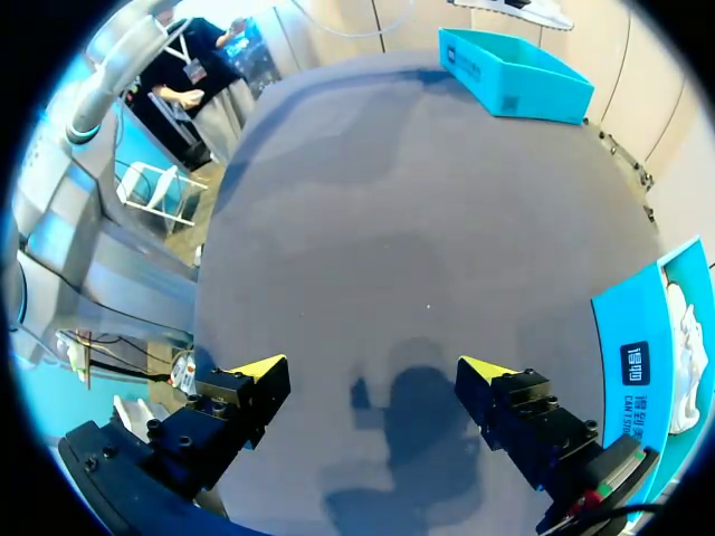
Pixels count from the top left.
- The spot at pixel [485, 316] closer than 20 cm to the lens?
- No.
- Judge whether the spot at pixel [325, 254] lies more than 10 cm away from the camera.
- Yes.
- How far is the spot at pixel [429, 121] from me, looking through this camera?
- That's 39.2 cm.
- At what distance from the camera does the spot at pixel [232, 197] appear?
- Maybe 41.8 cm.
